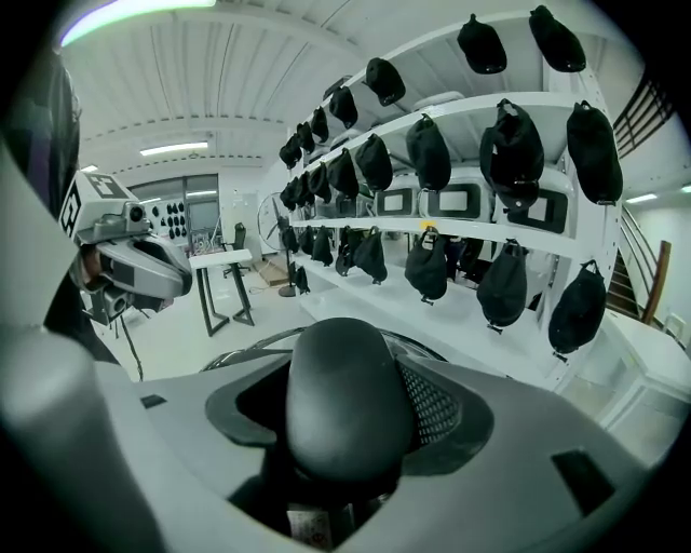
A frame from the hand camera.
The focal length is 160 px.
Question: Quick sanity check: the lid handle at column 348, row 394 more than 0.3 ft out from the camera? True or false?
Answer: false

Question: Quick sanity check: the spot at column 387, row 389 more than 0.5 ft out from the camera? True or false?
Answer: false

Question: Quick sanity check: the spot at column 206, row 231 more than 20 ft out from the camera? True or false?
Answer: false

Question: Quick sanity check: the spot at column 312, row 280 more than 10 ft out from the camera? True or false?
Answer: false

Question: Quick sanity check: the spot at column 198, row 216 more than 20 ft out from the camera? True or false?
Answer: false

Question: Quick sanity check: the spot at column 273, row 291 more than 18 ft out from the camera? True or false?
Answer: false

